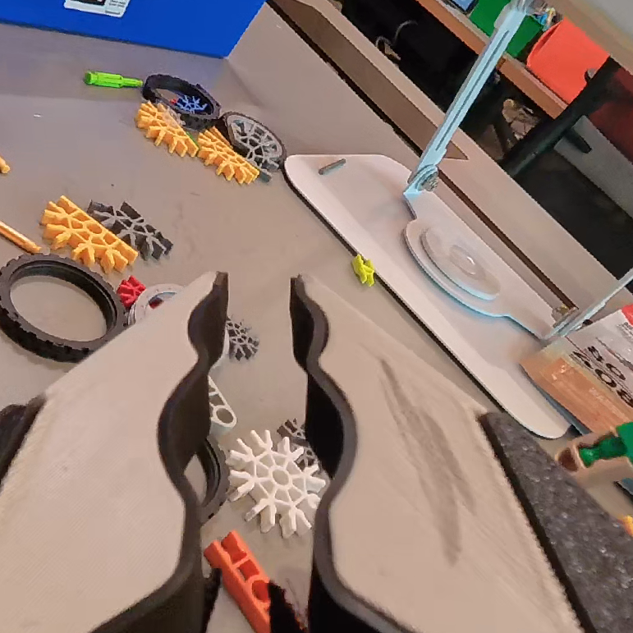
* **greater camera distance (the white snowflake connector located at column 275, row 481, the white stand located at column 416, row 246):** The white stand.
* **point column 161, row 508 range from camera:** 8 centimetres.
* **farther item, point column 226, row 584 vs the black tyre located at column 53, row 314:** The black tyre located at column 53, row 314.
